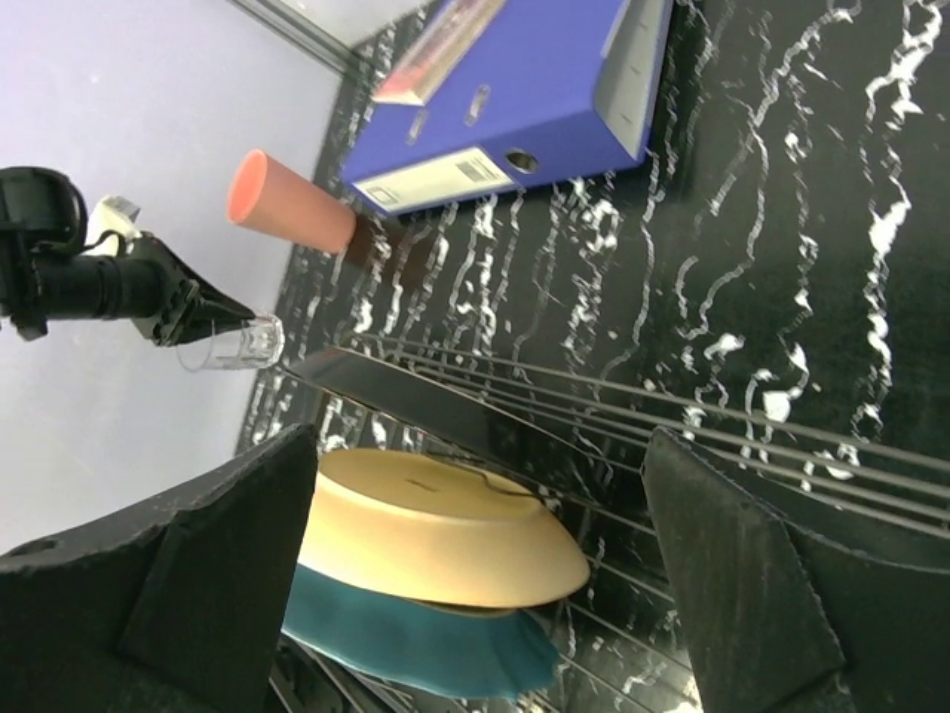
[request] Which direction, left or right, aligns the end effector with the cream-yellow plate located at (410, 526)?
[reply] I'm going with left.
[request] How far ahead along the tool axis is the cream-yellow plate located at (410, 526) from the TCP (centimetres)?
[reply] Something like 3.5cm.
